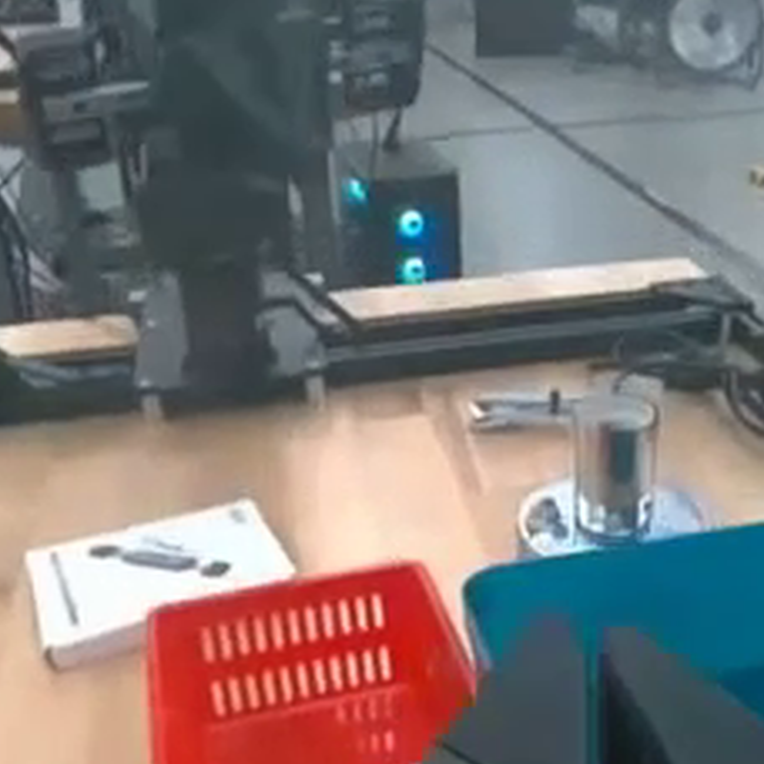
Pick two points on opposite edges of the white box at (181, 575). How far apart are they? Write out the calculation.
Actual size ≈ 11.8 cm
Opposite edges: (37, 612), (284, 550)
Size in pixels = √((284 − 37)² + (612 − 550)²) = 255 px
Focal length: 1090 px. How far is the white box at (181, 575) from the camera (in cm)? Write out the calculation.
Depth = focal length × actual size ÷ size in pixels = 1090 × 11.8 ÷ 255 = 50.4 cm
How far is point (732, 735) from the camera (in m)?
0.078
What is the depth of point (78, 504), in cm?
62.0
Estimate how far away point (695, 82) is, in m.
5.038
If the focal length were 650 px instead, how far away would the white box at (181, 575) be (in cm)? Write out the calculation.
Depth = focal length × actual size ÷ size in pixels = 650 × 11.8 ÷ 255 = 30.1 cm
